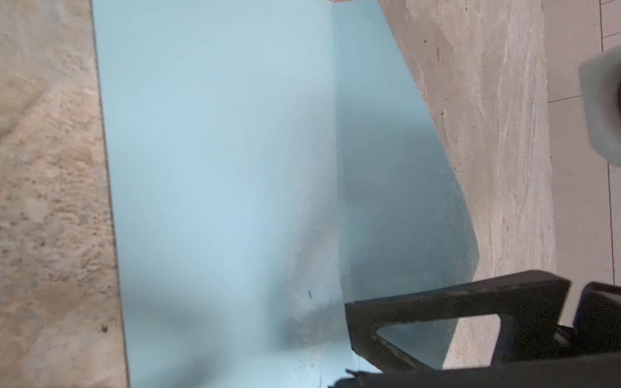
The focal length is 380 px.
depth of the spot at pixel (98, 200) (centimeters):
8.4
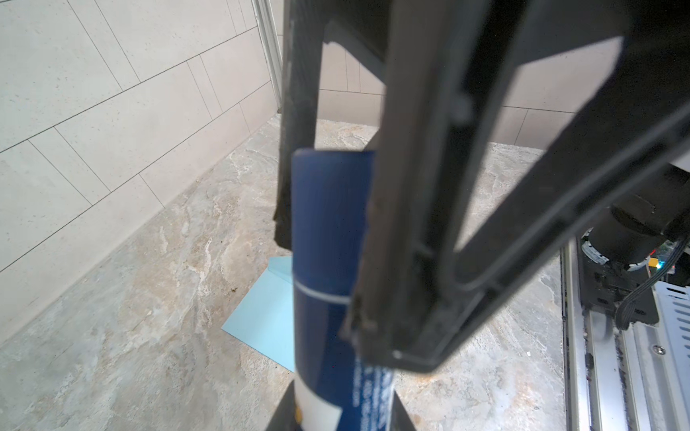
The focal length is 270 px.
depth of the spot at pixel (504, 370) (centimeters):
30.2
